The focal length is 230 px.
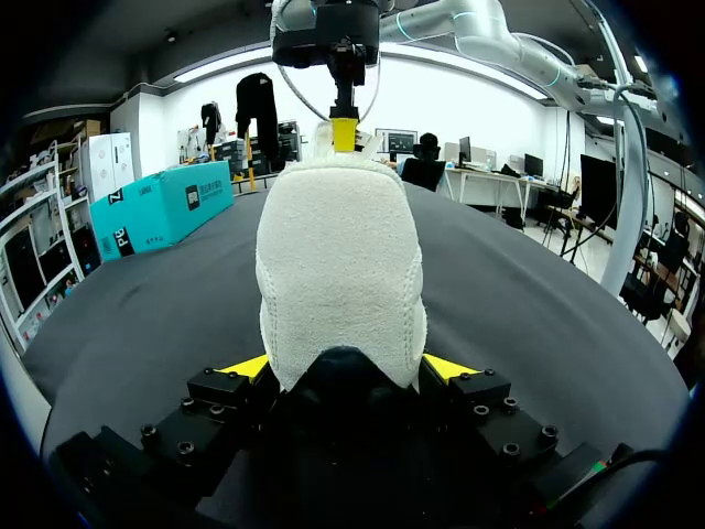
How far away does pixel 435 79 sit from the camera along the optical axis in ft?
8.07

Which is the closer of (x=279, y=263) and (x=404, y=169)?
(x=279, y=263)

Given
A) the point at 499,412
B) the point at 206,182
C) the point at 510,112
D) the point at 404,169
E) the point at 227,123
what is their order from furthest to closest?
the point at 510,112 > the point at 227,123 > the point at 404,169 > the point at 206,182 > the point at 499,412

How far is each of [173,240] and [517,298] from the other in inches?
22.10

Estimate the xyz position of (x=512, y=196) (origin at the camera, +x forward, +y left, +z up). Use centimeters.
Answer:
(339.3, -300.1, 136.2)

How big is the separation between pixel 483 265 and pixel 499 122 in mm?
4296

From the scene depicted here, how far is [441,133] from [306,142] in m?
1.97

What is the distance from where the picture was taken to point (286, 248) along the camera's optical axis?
7.5cm

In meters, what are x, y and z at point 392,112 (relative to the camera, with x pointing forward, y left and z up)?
(2.686, -0.588, 2.202)

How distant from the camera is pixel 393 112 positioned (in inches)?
105.78

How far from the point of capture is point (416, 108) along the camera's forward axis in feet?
8.76

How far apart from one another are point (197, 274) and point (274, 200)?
0.25 m

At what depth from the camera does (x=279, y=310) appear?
0.08 m

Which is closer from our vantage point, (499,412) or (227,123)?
(499,412)

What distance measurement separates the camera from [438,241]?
31.8 centimetres

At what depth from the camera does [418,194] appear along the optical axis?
0.66 metres

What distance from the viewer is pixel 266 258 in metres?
0.08
